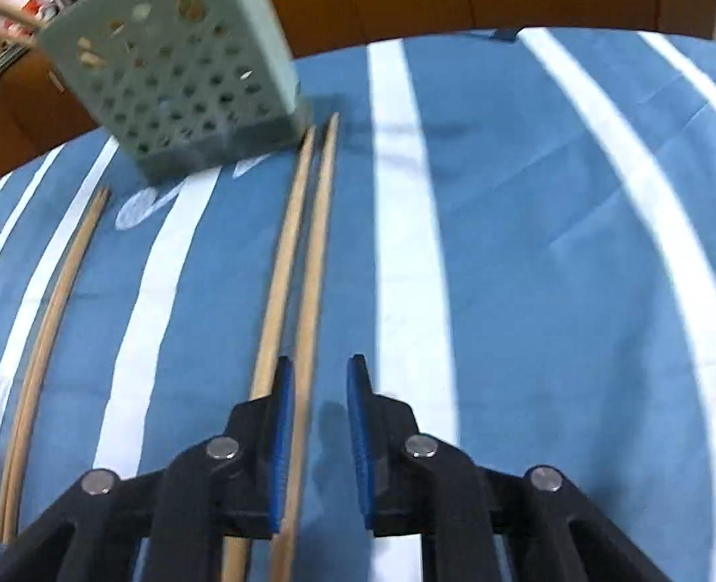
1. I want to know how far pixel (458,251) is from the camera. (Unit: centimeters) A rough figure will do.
Estimated at 17cm.
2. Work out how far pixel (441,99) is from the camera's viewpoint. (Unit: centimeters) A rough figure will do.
24cm or so.
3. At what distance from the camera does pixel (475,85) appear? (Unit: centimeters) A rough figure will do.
24cm, roughly.
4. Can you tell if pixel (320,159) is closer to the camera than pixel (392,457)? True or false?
False
